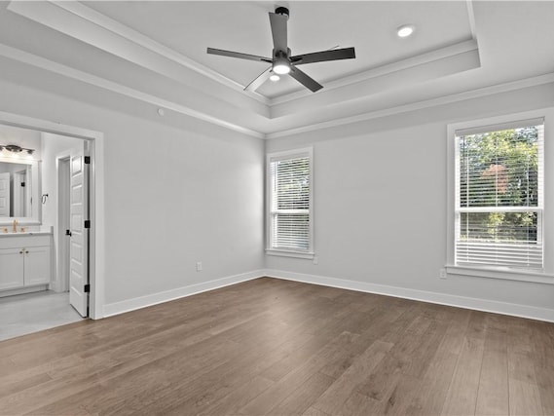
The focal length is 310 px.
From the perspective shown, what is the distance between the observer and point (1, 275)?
4.58 m

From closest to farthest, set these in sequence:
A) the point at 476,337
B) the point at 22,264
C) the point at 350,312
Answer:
the point at 476,337 < the point at 350,312 < the point at 22,264

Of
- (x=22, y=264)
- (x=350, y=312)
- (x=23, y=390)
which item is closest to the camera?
(x=23, y=390)

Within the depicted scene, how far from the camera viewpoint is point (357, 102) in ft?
14.5

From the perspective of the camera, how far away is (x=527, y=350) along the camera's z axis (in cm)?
278

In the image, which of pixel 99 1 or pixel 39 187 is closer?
pixel 99 1

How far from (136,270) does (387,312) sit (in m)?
3.22

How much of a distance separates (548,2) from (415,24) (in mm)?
1055

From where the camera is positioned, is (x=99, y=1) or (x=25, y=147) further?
(x=25, y=147)

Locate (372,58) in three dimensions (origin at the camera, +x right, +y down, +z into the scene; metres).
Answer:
(1.16, -1.80, 3.79)

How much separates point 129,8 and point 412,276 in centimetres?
457

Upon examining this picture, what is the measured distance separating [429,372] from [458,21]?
10.5 ft

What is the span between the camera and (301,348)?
2.84 m

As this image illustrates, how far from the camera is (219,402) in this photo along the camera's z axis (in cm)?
203

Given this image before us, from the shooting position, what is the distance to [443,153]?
13.8ft

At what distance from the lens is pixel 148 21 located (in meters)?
3.07

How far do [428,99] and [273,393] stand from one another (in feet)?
13.4

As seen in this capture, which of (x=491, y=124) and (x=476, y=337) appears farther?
(x=491, y=124)

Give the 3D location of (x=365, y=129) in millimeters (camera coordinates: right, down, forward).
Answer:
(1394, -1239, 4922)

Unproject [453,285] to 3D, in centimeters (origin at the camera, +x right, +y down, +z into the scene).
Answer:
(233, 103, 412)

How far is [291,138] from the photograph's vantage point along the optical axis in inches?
230

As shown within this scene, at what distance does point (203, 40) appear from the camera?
341cm

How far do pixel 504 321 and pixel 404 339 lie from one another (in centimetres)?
143
